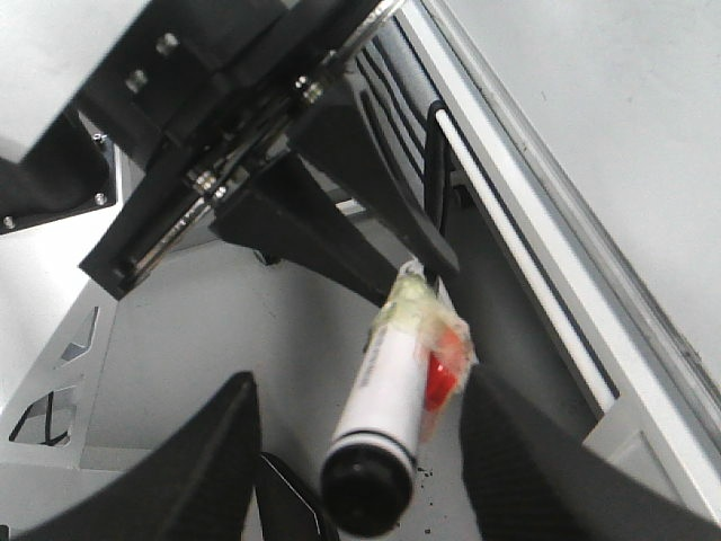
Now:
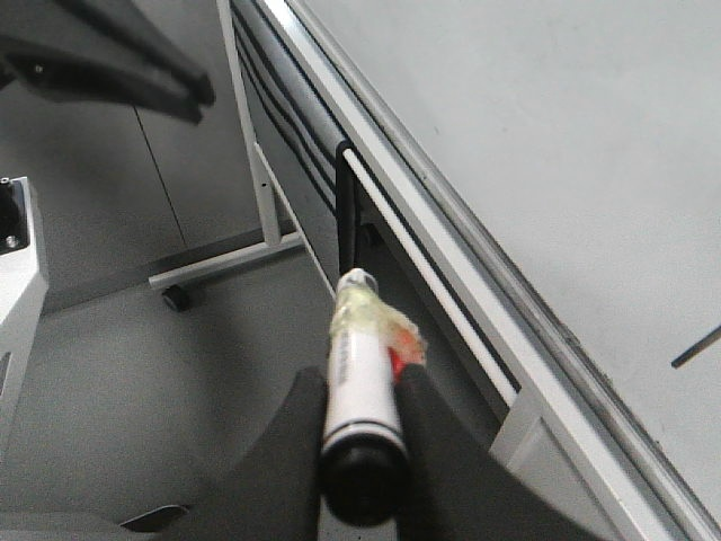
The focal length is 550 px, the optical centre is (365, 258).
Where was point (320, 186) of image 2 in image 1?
[409, 149]
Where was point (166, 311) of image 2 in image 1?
[255, 264]
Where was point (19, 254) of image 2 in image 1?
[106, 211]
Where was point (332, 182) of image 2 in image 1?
[422, 145]
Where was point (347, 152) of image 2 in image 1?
[439, 114]
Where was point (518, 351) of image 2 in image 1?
[621, 354]
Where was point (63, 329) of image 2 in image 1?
[163, 275]
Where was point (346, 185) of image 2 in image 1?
[436, 148]
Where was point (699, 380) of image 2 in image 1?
out of view
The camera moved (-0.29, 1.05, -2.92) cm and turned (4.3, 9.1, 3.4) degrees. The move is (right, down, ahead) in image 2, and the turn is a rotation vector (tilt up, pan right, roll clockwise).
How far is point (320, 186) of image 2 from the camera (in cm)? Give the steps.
Match in image 1: (409, 149)
Lens distortion: small
With the camera's turn undone = (409, 149) rotated by (-4.3, -9.1, -3.4) degrees = (316, 192)
Disparity in y = 192 - 186 = 6 px, too small to triangulate
Depth by eye ≈ 68.0 cm
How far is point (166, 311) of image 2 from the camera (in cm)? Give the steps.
Match in image 1: (255, 264)
Lens distortion: small
With the camera's turn undone = (255, 264) rotated by (-4.3, -9.1, -3.4) degrees = (162, 316)
Disparity in y = 316 - 311 = 5 px, too small to triangulate
Depth by eye ≈ 137.6 cm
